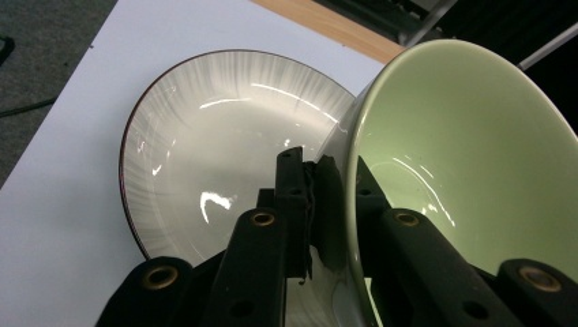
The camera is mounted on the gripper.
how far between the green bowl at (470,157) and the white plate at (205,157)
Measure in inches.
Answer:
6 in
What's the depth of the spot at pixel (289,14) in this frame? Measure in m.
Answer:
0.34 m
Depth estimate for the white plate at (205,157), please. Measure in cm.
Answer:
18 cm
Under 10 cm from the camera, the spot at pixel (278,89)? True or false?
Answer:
False
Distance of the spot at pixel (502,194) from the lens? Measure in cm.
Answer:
17 cm
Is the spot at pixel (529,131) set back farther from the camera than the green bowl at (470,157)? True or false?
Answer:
False
